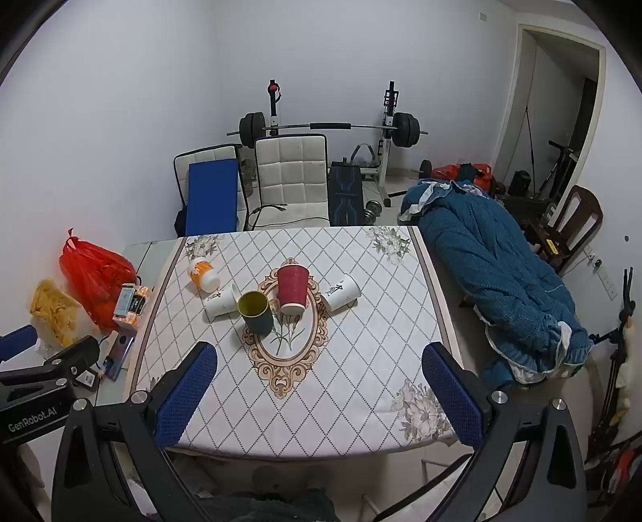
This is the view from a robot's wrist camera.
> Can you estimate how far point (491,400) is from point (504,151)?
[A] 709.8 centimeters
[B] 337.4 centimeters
B
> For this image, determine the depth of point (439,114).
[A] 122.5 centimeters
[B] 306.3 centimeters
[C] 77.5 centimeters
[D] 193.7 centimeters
D
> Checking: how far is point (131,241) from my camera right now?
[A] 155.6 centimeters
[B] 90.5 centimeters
B
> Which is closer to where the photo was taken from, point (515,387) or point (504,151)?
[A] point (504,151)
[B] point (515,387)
B
